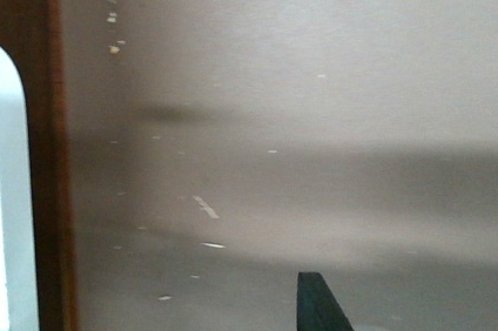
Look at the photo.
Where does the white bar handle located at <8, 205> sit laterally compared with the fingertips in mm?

Left 35 millimeters

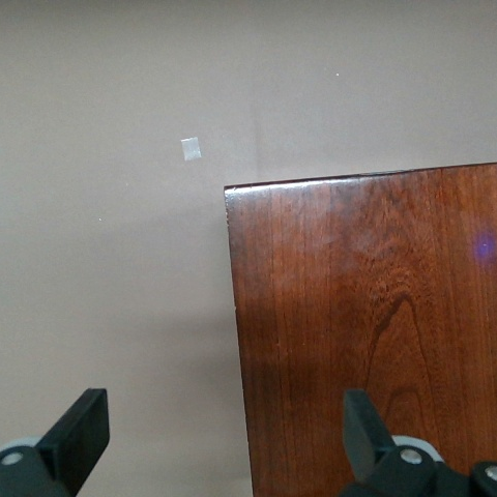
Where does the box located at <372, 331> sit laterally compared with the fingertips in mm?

Right 123 millimeters

